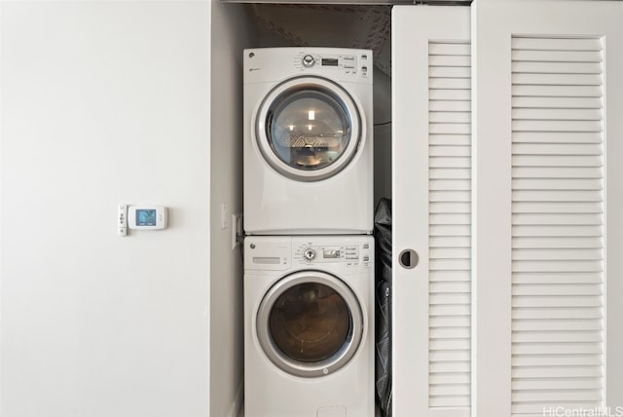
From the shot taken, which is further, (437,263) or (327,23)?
(327,23)

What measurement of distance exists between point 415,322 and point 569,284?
644 millimetres

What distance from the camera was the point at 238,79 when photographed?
167cm

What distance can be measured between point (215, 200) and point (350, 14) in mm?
1388

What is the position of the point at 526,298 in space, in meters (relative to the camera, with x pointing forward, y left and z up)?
(1.26, -0.86, -0.36)

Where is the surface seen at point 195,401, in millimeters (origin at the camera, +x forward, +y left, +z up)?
(1237, 457, -758)

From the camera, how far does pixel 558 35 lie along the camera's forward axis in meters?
1.24

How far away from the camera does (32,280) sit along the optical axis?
48.8 inches

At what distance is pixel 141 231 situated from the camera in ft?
4.04

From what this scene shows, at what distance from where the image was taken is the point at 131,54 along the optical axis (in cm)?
122

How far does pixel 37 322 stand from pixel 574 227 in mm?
2171

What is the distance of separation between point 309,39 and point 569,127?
1550 mm

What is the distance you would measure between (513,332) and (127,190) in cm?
162

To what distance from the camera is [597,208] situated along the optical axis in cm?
126

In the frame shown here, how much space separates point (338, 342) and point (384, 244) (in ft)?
1.76

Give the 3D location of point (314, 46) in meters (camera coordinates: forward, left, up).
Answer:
(2.14, -0.02, 1.10)

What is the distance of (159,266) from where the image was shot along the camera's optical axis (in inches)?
48.7

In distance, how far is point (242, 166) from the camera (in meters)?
1.71

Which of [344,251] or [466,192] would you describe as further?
[344,251]

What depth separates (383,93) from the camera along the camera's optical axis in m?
2.16

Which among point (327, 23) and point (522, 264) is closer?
point (522, 264)
